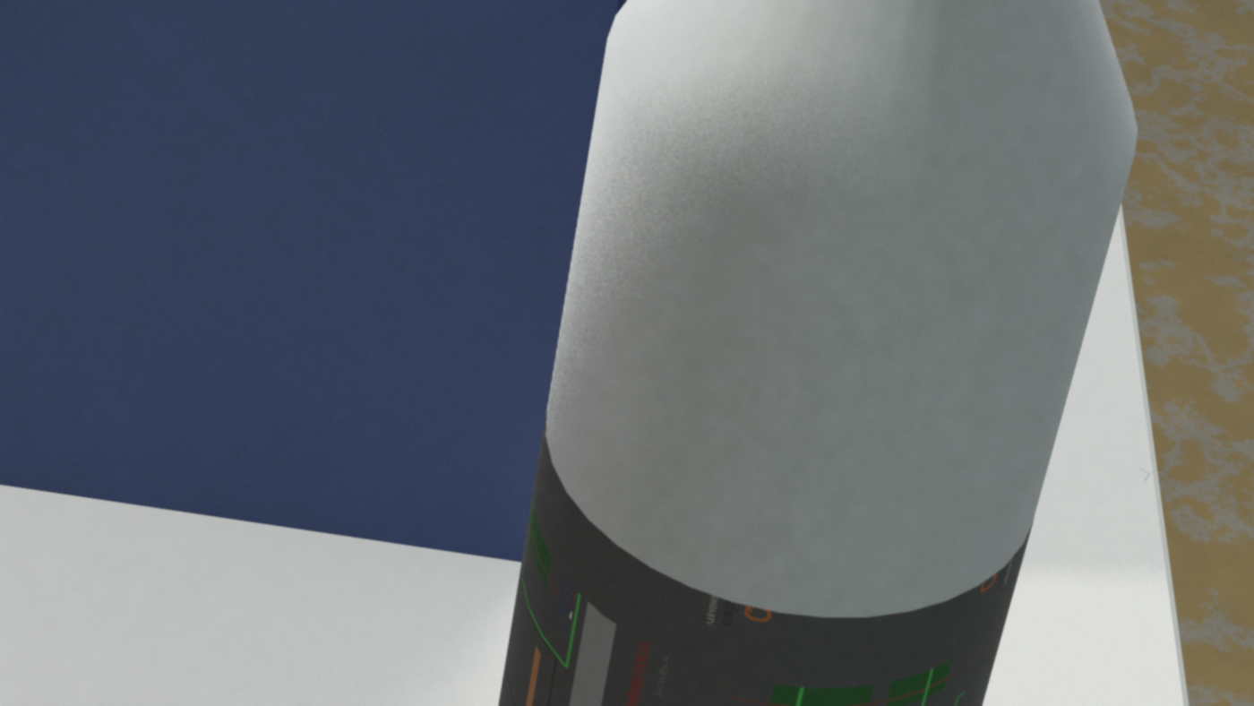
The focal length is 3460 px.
Measured from the camera, the farther of the spot at (x=1242, y=416) and the spot at (x=840, y=191) is the spot at (x=1242, y=416).
From where the picture was taken, the spot at (x=611, y=523) is about 58 cm away.
The depth at the spot at (x=546, y=338) is 78 cm.
The spot at (x=635, y=634) is at a depth of 59 cm.
As far as I can tell, the spot at (x=717, y=210) is 54 cm from the camera.
Between the spot at (x=611, y=523) and the spot at (x=840, y=191), the distance is 8 cm.
The depth at the spot at (x=1232, y=340) is 240 cm.
